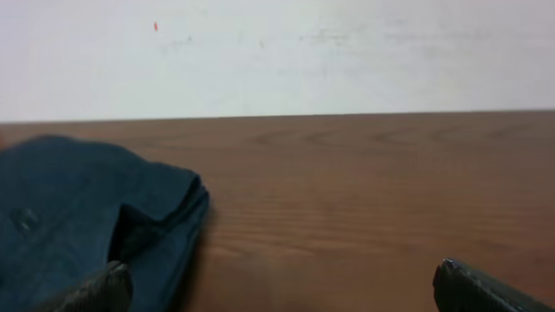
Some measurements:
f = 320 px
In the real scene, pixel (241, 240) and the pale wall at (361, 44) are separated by 0.404m, point to point.
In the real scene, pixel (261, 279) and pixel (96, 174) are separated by 0.188m, point to point.
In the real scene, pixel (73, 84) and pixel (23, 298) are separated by 0.505m, point to point.
